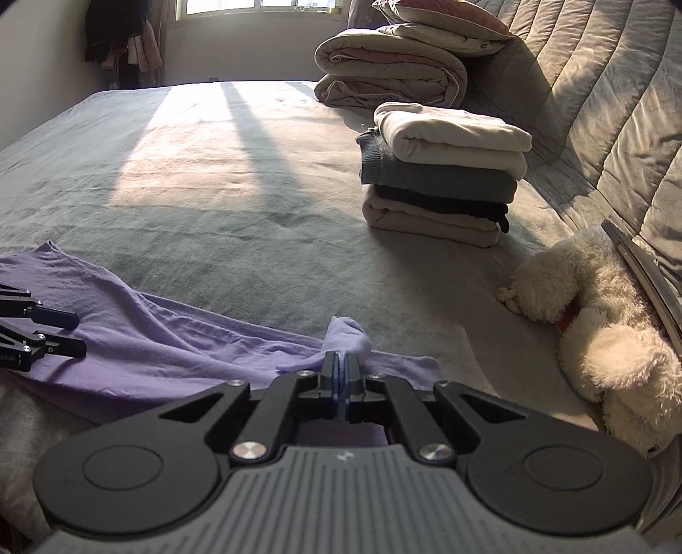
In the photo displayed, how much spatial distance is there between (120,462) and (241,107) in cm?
103.1

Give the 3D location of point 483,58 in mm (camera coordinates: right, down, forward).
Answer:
(500, -799, 837)

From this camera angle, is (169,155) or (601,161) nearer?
(601,161)

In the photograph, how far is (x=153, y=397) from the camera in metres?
0.158

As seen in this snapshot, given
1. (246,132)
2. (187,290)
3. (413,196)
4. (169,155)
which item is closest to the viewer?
(187,290)

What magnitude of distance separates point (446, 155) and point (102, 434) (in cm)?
36.5

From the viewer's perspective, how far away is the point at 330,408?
0.308 ft

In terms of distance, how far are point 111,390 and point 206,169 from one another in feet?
1.420

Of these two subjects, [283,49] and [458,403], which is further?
[283,49]

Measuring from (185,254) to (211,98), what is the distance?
0.957 m

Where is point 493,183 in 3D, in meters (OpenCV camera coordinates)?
(0.182, -0.120, 0.341)

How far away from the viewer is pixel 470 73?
2.995 feet

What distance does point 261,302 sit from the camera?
28.8cm

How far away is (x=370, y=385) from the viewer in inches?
3.99

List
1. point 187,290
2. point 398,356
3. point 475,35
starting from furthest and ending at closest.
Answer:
point 475,35 > point 187,290 > point 398,356

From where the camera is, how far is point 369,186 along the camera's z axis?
1.320 feet

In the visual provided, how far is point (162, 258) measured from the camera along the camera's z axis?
12.35 inches

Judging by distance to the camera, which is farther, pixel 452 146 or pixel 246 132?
pixel 246 132

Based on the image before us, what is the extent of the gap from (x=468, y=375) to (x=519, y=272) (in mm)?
157

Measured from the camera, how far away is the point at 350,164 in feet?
1.791

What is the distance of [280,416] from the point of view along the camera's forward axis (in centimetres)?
7.0

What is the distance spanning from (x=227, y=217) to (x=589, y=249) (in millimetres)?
454

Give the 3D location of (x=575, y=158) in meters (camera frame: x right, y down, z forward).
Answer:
(0.482, -0.258, 0.490)
